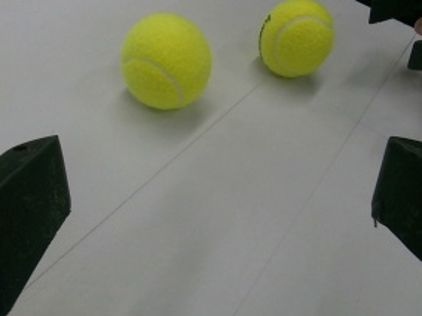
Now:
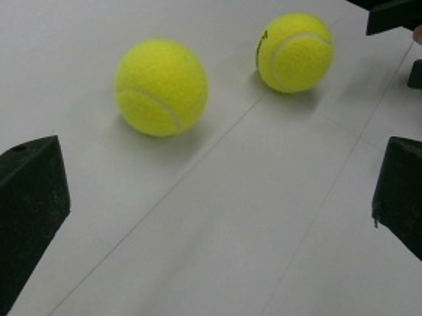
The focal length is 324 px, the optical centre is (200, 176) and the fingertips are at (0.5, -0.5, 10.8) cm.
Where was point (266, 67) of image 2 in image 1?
[269, 50]
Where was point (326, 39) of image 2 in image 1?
[327, 23]
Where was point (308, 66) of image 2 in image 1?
[309, 48]
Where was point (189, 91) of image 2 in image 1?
[193, 62]
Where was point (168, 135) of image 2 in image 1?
[171, 109]
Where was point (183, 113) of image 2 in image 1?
[186, 84]
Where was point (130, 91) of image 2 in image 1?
[136, 60]
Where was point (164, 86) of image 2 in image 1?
[169, 56]
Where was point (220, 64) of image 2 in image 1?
[224, 48]
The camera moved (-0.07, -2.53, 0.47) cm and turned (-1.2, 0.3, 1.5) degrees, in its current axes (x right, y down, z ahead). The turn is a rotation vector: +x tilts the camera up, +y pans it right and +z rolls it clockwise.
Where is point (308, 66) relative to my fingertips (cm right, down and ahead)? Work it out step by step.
Same point in image 1: (309, 48)
Lens distortion: small
Without the rotation = (309, 48) rotated by (1.2, -0.3, -1.5) degrees = (305, 37)
Disparity in y = 37 - 66 = -29 px
Pixels from centre = 37 - 176 = -139 px
Depth = (focal length × move down - pixels from centre × move ahead) / disparity = (324 × (-2.53) - (-139) × 0.47) / (-29) = (-819.72 - (-65.33)) / (-29) = -754.39 / (-29) = 26.0 cm
Right of the camera ≈ 8.7 cm
Down from the camera ≈ -9.0 cm
Offset = (right, down, depth) - fingertips = (8.7, -9.0, 26.0) - (0.5, -0.5, 10.8) = (8.2, -8.5, 15.2) cm
Would closing now pinch that exact spot? no
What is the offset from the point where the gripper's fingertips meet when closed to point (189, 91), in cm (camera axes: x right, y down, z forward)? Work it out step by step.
Same point in image 1: (193, 62)
Lens distortion: small
Without the rotation = (193, 62) rotated by (1.2, -0.3, -1.5) degrees = (188, 55)
Disparity in y = 55 - 91 = -36 px
Pixels from centre = 55 - 176 = -121 px
Depth = (focal length × move down - pixels from centre × move ahead) / disparity = (324 × (-2.53) - (-121) × 0.47) / (-36) = (-819.72 - (-56.87)) / (-36) = -762.85 / (-36) = 21.2 cm
Right of the camera = (x - centre x) × depth / focal length = (189 - 200) × 21.2 / 324 = -0.7 cm
Down from the camera = (y - centre y) × depth / focal length = (91 - 176) × 21.2 / 324 = -5.6 cm
Offset = (right, down, depth) - fingertips = (-0.7, -5.6, 21.2) - (0.5, -0.5, 10.8) = (-1.2, -5.1, 10.4) cm
Would closing now pinch that exact spot? no
